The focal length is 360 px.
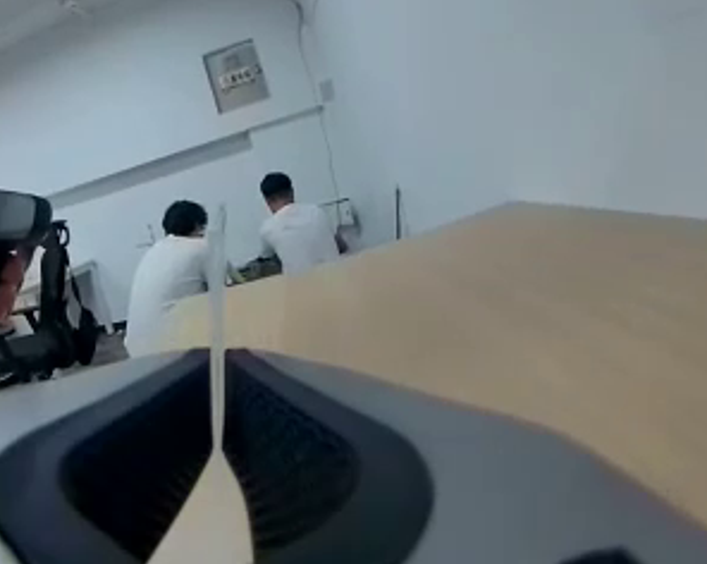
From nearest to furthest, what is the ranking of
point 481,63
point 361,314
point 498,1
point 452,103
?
point 361,314 < point 498,1 < point 481,63 < point 452,103

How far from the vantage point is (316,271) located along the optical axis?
93.1 centimetres

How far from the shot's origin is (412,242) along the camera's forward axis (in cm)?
97.3

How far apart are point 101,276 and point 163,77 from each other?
1.88 meters

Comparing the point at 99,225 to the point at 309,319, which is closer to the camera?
the point at 309,319

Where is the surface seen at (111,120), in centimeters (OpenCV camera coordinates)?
(-192.1, -126.9, 227.0)

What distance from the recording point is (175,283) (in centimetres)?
147.2

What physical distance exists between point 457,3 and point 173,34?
8.071 ft

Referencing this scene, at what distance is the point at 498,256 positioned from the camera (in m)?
0.71

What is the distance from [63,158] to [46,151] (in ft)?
0.64

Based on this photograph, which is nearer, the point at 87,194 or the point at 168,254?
the point at 168,254

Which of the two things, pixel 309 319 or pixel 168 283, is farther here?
pixel 168 283

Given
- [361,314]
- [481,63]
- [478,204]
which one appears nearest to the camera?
[361,314]

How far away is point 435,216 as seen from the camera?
5.468 feet

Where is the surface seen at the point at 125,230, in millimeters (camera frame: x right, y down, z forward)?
(-1905, -367, 2646)

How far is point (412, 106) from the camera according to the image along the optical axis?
1.43 metres

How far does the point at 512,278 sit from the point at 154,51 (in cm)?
297.1

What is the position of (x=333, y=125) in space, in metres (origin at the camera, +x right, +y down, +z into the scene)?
(-0.106, -1.178, 2.642)

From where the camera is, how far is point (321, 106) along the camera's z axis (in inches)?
102.94

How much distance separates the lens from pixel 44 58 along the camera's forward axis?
1913 millimetres

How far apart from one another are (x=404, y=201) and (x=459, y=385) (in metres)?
1.68

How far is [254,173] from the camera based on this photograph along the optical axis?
271.6cm

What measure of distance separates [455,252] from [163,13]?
2.93 meters
